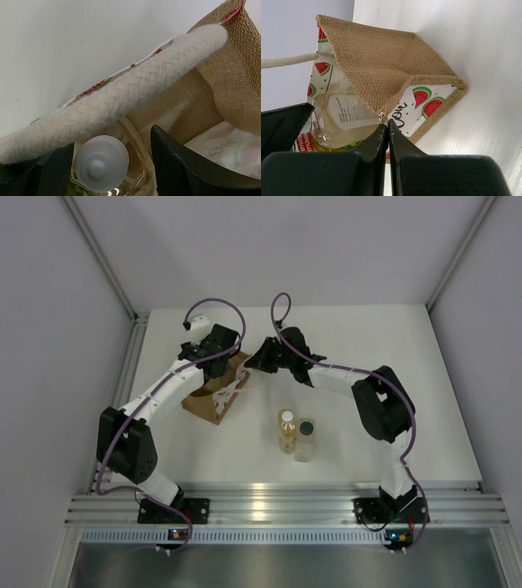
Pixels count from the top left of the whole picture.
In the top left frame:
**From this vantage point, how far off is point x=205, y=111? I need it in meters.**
0.301 meters

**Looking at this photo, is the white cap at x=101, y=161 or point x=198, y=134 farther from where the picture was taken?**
Point x=198, y=134

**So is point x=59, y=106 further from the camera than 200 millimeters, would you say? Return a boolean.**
True

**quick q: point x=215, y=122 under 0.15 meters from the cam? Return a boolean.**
False

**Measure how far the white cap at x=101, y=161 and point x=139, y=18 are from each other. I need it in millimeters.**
245 millimeters

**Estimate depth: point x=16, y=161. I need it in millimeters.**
85 millimeters

